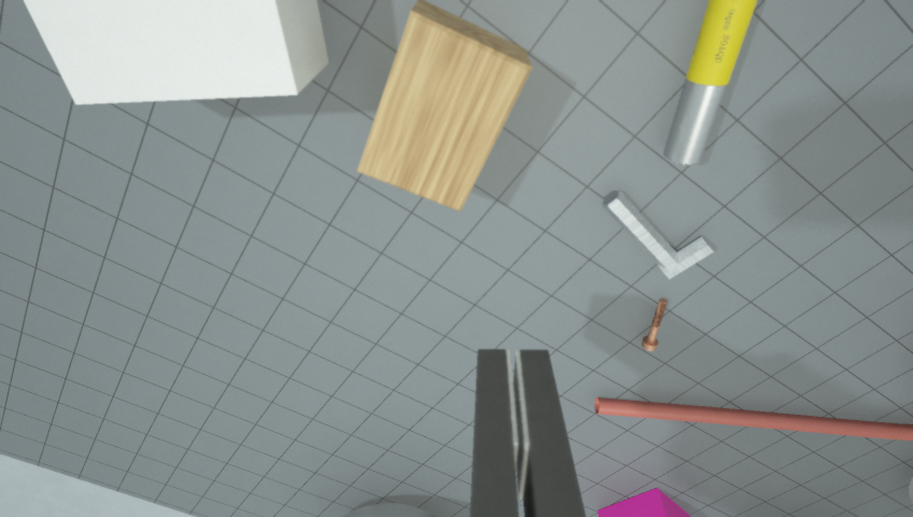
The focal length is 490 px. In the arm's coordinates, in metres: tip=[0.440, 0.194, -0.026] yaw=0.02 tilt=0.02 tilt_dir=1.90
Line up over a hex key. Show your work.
Hex key: at (652, 238)
Spot straight below the gripper: (501, 251)
Gap right in the picture: about 0.048 m
Gap up in the picture: about 0.010 m
Picture right, in the arm's axes = (cos(yaw), sin(yaw)) = (cos(0.02), sin(0.02)) = (1.000, 0.020)
Picture up, in the arm's axes = (-sin(yaw), cos(yaw)) = (-0.020, 1.000)
Move = gap right * picture right + gap up * picture up = 0.048 * (1.000, 0.020) + 0.010 * (-0.020, 1.000) = (0.048, 0.011) m
New position = tip + move = (0.440, 0.194) + (0.048, 0.011) = (0.488, 0.205) m
Distance to move = sqrt(0.048^2 + 0.011^2) = 0.049 m
Lined up already (within 0.02 m)? 0.049 >= 0.02, so no
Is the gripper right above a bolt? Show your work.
Bolt: at (651, 339)
Spot straight below the gripper: (501, 251)
Gap right in the picture: about 0.059 m
Gap up in the picture: about -0.037 m
Picture right, in the arm's axes = (cos(yaw), sin(yaw)) = (cos(0.02), sin(0.02)) = (1.000, 0.020)
Picture up, in the arm's axes = (-sin(yaw), cos(yaw)) = (-0.020, 1.000)
Move = gap right * picture right + gap up * picture up = 0.059 * (1.000, 0.020) + (-0.037) * (-0.020, 1.000) = (0.060, -0.036) m
New position = tip + move = (0.440, 0.194) + (0.060, -0.036) = (0.500, 0.158) m
Distance to move = sqrt(0.060^2 + (-0.036)^2) = 0.070 m
Lined up (within 0.02 m)? 0.070 >= 0.02, so no
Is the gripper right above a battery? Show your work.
Battery: at (707, 78)
Spot straight below the gripper: (501, 251)
Gap right in the picture: about 0.050 m
Gap up in the picture: about 0.061 m
Picture right, in the arm's axes = (cos(yaw), sin(yaw)) = (cos(0.02), sin(0.02)) = (1.000, 0.020)
Picture up, in the arm's axes = (-sin(yaw), cos(yaw)) = (-0.020, 1.000)
Move = gap right * picture right + gap up * picture up = 0.050 * (1.000, 0.020) + 0.061 * (-0.020, 1.000) = (0.049, 0.062) m
New position = tip + move = (0.440, 0.194) + (0.049, 0.062) = (0.489, 0.256) m
Distance to move = sqrt(0.049^2 + 0.062^2) = 0.079 m
Lined up (within 0.02 m)? 0.079 >= 0.02, so no
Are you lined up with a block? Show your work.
Block: at (443, 106)
Spot straight below the gripper: (501, 251)
Gap right in the picture: about -0.017 m
Gap up in the picture: about 0.057 m
Picture right, in the arm's axes = (cos(yaw), sin(yaw)) = (cos(0.02), sin(0.02)) = (1.000, 0.020)
Picture up, in the arm's axes = (-sin(yaw), cos(yaw)) = (-0.020, 1.000)
Move = gap right * picture right + gap up * picture up = -0.017 * (1.000, 0.020) + 0.057 * (-0.020, 1.000) = (-0.018, 0.057) m
New position = tip + move = (0.440, 0.194) + (-0.018, 0.057) = (0.422, 0.251) m
Distance to move = sqrt((-0.018)^2 + 0.057^2) = 0.060 m
Lined up (within 0.02 m)? 0.060 >= 0.02, so no
